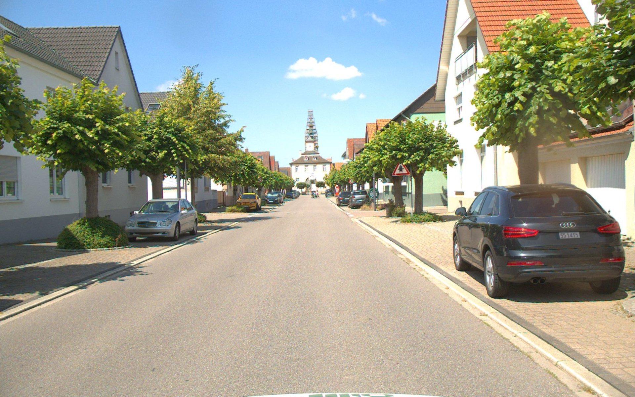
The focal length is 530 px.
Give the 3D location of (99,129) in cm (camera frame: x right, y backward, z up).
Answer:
(-639, -1525, 178)

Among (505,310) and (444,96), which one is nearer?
(505,310)

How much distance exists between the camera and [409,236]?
18.0 m

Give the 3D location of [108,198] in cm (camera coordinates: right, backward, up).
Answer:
(-1024, -2552, -16)

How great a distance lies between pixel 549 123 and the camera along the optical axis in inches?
410

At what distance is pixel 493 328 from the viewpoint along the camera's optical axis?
244 inches

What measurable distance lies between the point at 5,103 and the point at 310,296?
20.4ft

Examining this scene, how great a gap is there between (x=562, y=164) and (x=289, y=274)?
1190 cm

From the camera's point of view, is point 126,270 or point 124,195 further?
point 124,195

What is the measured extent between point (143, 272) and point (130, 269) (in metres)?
1.08

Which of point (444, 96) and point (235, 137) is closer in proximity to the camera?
point (235, 137)

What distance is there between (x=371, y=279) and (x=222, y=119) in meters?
21.9

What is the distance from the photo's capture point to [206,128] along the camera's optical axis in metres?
29.2

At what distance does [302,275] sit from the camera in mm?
10141

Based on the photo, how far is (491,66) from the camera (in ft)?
36.5

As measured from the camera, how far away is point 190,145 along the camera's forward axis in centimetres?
2335

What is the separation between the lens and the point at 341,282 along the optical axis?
30.3 feet

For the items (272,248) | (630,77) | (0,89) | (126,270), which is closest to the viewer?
(630,77)

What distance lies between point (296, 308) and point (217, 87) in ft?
83.3

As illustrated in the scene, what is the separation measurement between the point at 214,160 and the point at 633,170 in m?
20.3

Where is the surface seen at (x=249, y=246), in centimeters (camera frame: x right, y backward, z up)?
(-217, -1575, -144)

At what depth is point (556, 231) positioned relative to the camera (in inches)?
285

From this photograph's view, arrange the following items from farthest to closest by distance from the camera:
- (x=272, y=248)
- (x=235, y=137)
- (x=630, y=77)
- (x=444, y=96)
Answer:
(x=444, y=96)
(x=235, y=137)
(x=272, y=248)
(x=630, y=77)
